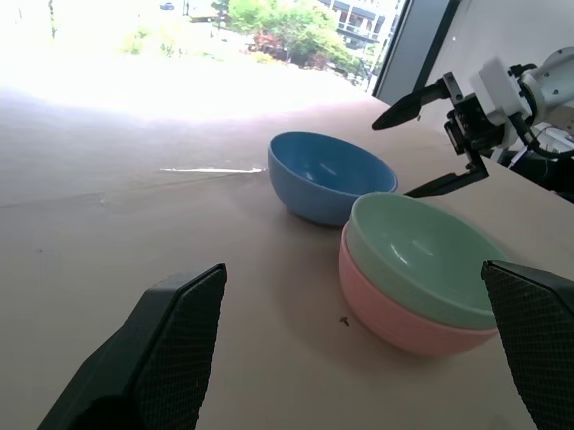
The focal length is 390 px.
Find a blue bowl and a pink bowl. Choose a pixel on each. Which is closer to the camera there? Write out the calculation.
Blue bowl: pixel (320, 172), depth ≈ 44.8 cm
Pink bowl: pixel (406, 329), depth ≈ 24.1 cm
Depths: 24.1 < 44.8
Closer: pink bowl
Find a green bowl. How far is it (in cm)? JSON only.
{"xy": [415, 251], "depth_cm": 34.6}
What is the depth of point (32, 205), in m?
0.30
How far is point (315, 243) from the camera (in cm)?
35.2
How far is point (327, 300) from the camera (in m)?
0.30
